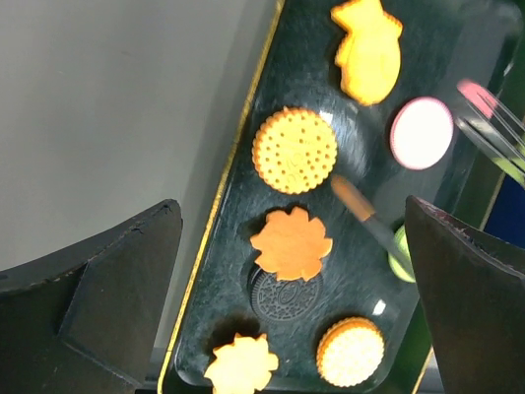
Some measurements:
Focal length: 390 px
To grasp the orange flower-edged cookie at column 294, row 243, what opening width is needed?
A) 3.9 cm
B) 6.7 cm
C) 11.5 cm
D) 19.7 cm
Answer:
A
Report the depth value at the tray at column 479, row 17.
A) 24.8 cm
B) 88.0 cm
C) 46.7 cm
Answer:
A
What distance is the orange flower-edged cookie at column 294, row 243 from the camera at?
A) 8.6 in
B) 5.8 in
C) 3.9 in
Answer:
A
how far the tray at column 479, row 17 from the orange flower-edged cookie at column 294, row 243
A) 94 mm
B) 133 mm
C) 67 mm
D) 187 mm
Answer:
D
